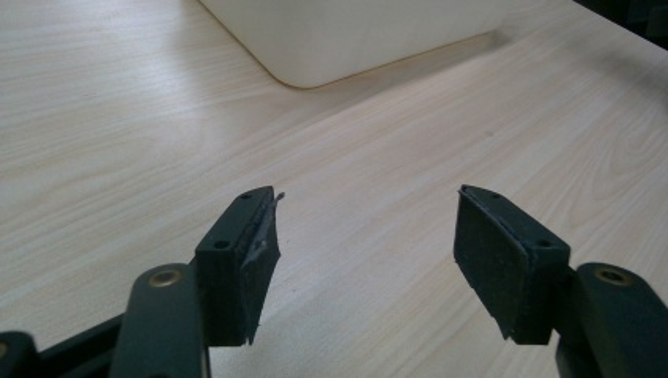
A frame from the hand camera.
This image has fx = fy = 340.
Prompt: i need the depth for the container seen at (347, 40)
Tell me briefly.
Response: In camera coordinates, the container seen at (347, 40) has a depth of 21.8 centimetres.

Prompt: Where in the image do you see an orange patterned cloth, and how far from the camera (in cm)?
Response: This image doesn't seem to have an orange patterned cloth in it.

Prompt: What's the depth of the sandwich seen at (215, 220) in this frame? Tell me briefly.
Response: I can't tell, because I don't see any sandwich.

